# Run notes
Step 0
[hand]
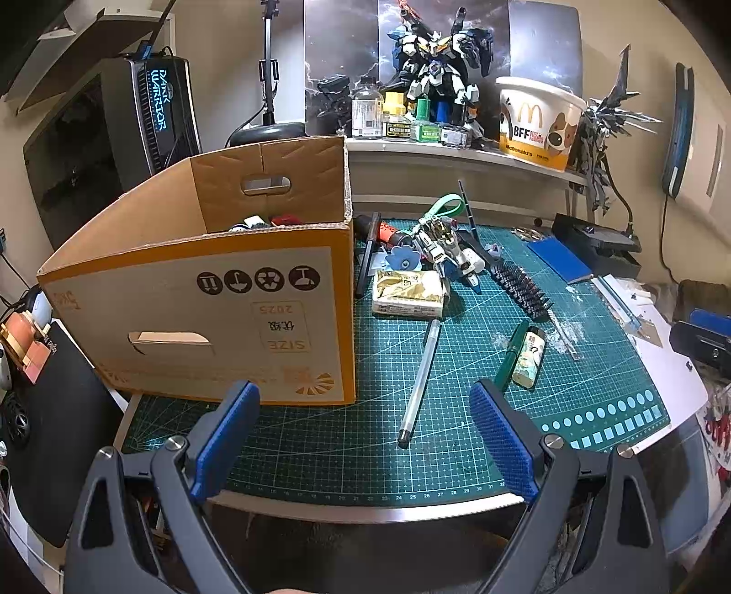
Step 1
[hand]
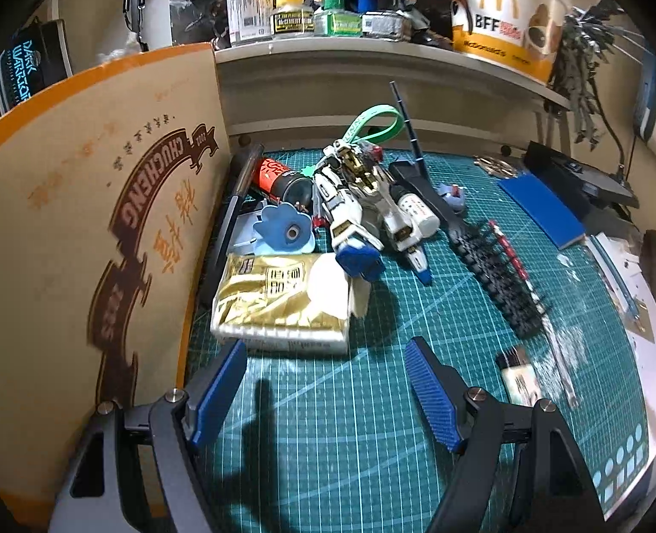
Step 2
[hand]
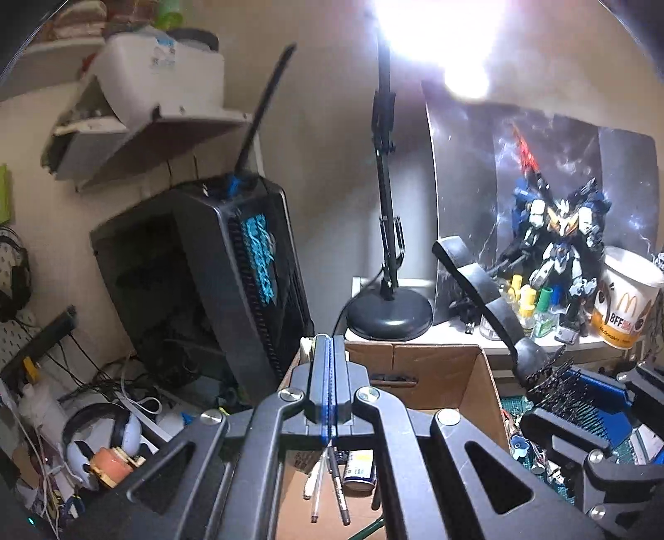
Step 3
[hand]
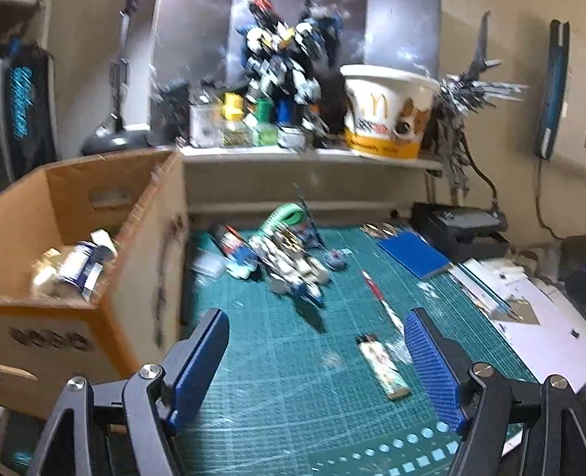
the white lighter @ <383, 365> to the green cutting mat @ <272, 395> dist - 110 millimetres
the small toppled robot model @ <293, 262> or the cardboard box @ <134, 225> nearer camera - the cardboard box
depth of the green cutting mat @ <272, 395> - 230 millimetres
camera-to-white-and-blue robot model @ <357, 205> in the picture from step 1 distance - 164 millimetres
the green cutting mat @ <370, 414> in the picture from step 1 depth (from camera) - 119 millimetres
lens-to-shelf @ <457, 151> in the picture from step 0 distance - 386 millimetres
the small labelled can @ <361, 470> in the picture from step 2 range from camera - 271 millimetres
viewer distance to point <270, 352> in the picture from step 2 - 381 millimetres
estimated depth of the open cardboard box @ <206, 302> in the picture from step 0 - 139 millimetres
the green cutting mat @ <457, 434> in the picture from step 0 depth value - 199 millimetres
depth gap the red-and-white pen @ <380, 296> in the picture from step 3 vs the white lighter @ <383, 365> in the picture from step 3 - 106 millimetres
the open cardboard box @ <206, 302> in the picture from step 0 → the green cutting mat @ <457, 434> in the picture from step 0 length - 200 millimetres
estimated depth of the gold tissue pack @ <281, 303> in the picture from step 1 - 135 millimetres
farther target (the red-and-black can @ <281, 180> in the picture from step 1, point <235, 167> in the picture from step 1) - point <235, 167> in the picture from step 1
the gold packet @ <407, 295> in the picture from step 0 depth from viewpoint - 292 millimetres
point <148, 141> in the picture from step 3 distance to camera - 427 millimetres
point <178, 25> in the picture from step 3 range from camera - 370 millimetres
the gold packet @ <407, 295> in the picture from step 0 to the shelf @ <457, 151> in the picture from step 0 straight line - 274 millimetres
